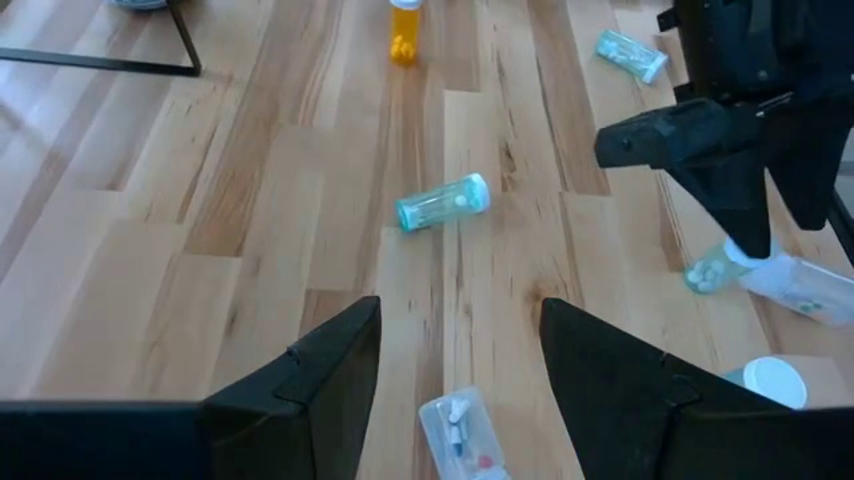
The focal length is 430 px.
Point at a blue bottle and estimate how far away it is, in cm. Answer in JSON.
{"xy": [458, 200], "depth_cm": 30.3}
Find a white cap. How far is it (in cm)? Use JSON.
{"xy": [771, 378], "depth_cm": 21.3}
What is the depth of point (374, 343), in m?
0.092
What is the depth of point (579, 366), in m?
0.086
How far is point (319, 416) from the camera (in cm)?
5.9
